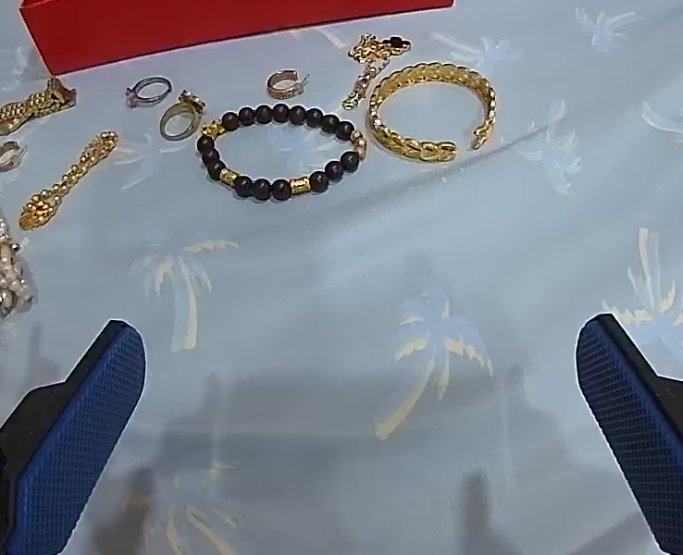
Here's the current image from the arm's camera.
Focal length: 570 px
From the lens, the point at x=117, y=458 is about 17.9 cm away.
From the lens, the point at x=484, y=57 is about 26.7 cm away.
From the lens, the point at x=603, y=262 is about 20.2 cm away.
